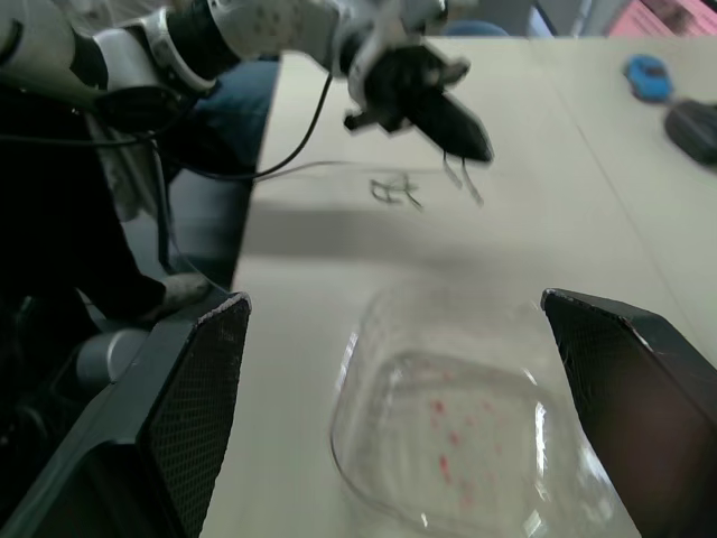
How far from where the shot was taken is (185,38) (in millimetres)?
339

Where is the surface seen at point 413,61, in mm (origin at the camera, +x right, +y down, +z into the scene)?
(37, -146, 300)

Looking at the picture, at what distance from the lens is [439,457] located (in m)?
0.30

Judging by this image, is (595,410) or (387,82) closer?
(595,410)

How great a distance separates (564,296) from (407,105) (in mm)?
254

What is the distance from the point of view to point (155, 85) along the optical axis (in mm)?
356

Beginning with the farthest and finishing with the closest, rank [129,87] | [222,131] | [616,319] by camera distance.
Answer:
[222,131], [129,87], [616,319]

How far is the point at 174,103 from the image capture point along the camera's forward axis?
0.37 metres

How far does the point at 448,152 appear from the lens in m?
0.31

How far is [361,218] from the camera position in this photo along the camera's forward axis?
444 mm

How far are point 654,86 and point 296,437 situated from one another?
0.61m

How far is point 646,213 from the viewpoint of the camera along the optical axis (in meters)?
0.45

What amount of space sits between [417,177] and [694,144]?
30.7 cm

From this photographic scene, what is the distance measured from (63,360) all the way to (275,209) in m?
0.27

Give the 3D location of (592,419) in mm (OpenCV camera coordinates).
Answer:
(44, 28, 81)

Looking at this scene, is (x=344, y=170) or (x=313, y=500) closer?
(x=313, y=500)

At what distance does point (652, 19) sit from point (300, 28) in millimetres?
915

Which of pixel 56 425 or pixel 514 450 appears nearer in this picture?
pixel 514 450

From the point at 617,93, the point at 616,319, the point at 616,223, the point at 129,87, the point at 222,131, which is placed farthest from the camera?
the point at 222,131

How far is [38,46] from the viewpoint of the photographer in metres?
0.29

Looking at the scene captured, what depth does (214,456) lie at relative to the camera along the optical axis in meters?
0.07

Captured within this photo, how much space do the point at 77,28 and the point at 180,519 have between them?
1.276ft

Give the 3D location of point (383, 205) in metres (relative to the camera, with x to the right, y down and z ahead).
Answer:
(0.024, -0.068, 0.455)
